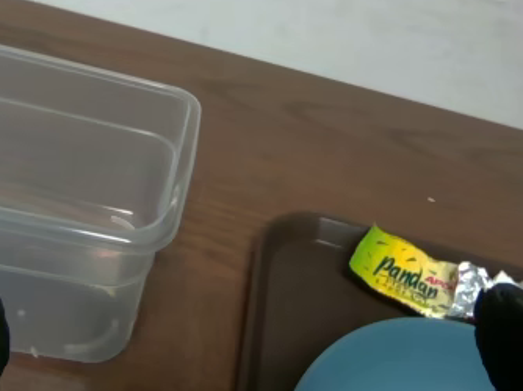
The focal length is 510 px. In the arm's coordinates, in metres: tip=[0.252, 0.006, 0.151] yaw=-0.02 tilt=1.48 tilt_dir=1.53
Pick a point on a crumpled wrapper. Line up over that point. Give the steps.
Crumpled wrapper: at (414, 274)
Spot straight below the gripper: below the picture
Error right in the picture: about 0.155 m
Error up in the picture: about 0.170 m
Picture right, in the arm's axes = (cos(yaw), sin(yaw)) = (cos(-0.02), sin(-0.02)) = (1.000, -0.020)
Picture up, in the arm's axes = (-sin(yaw), cos(yaw)) = (0.020, 1.000)
Move = error right * picture right + error up * picture up = 0.155 * (1.000, -0.020) + 0.170 * (0.020, 1.000) = (0.158, 0.167) m
Target = tip + move = (0.252, 0.006) + (0.158, 0.167) = (0.410, 0.173) m
Length of the move = sqrt(0.158^2 + 0.167^2) = 0.230 m
Lined up to begin with (within 0.02 m)? 0.230 >= 0.02, so no
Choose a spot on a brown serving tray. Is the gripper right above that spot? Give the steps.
Brown serving tray: at (273, 305)
Spot straight below the gripper: below the picture
Error right in the picture: about 0.065 m
Error up in the picture: about 0.144 m
Picture right, in the arm's axes = (cos(yaw), sin(yaw)) = (cos(-0.02), sin(-0.02)) = (1.000, -0.020)
Picture up, in the arm's axes = (-sin(yaw), cos(yaw)) = (0.020, 1.000)
Move = error right * picture right + error up * picture up = 0.065 * (1.000, -0.020) + 0.144 * (0.020, 1.000) = (0.068, 0.143) m
Target = tip + move = (0.252, 0.006) + (0.068, 0.143) = (0.320, 0.149) m
Length of the move = sqrt(0.068^2 + 0.143^2) = 0.158 m
Lined up (within 0.02 m)? 0.158 >= 0.02, so no
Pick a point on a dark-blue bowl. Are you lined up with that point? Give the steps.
Dark-blue bowl: at (392, 368)
Spot straight below the gripper: below the picture
Error right in the picture: about 0.120 m
Error up in the picture: about 0.097 m
Picture right, in the arm's axes = (cos(yaw), sin(yaw)) = (cos(-0.02), sin(-0.02)) = (1.000, -0.020)
Picture up, in the arm's axes = (-sin(yaw), cos(yaw)) = (0.020, 1.000)
Move = error right * picture right + error up * picture up = 0.120 * (1.000, -0.020) + 0.097 * (0.020, 1.000) = (0.122, 0.095) m
Target = tip + move = (0.252, 0.006) + (0.122, 0.095) = (0.374, 0.101) m
Length of the move = sqrt(0.122^2 + 0.095^2) = 0.155 m
Lined up (within 0.02 m)? 0.155 >= 0.02, so no
